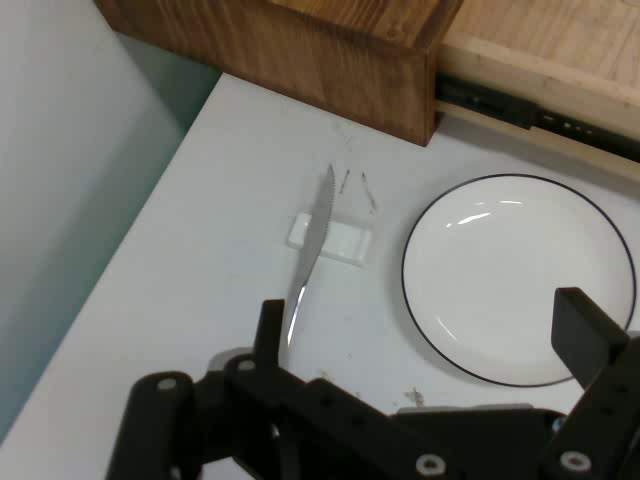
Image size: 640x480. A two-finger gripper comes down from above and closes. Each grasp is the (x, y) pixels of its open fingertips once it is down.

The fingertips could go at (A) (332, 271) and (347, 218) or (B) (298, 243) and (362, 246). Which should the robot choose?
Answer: A

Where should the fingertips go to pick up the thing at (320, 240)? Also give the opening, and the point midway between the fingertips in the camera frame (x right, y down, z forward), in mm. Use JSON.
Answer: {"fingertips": [[318, 273], [340, 216]], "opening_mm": 59, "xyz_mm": [8, 5, 554]}

